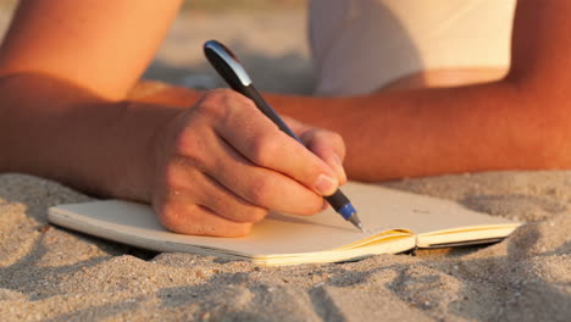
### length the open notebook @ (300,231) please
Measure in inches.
9.9 inches.

